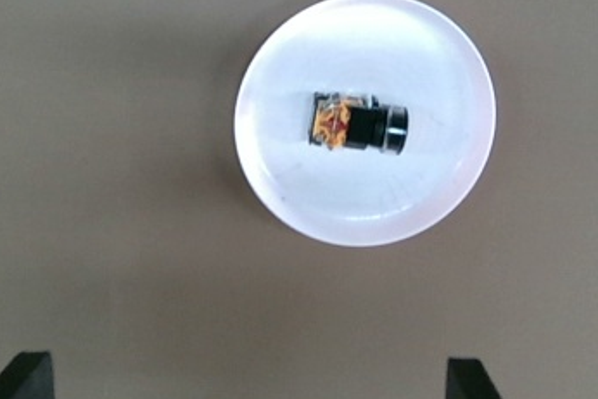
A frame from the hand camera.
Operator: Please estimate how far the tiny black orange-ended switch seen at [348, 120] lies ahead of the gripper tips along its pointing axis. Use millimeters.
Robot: Looks like 299 millimeters.
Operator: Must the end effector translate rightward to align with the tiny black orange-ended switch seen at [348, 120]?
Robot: yes
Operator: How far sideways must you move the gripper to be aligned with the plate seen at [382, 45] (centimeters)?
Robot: For the plate seen at [382, 45]: 7.2 centimeters right.
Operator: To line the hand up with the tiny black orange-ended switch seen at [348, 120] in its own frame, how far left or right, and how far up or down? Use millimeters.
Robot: It's 47 millimeters right and 33 millimeters up in the gripper's frame.
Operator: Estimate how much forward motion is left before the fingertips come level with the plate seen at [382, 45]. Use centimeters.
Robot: 31.8 centimeters along the approach axis.
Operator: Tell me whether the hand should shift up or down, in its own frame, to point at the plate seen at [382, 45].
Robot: For pointing at the plate seen at [382, 45], the required vertical shift in the gripper frame is up.
